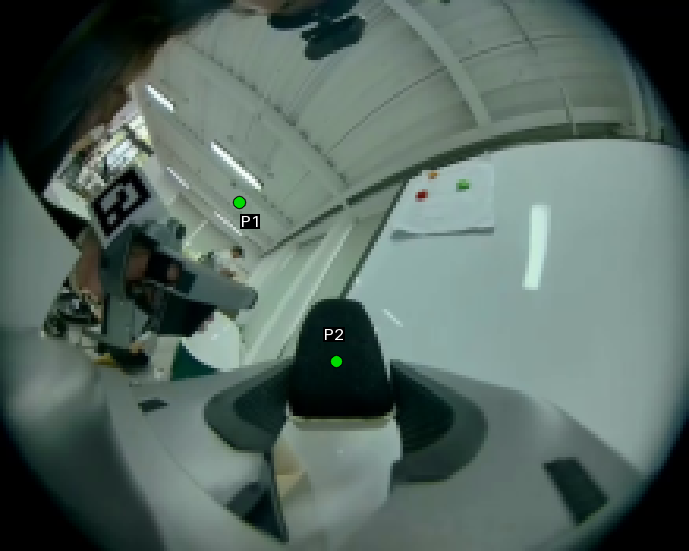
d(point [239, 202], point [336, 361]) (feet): 15.7
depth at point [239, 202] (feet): 11.5
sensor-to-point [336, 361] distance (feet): 0.3
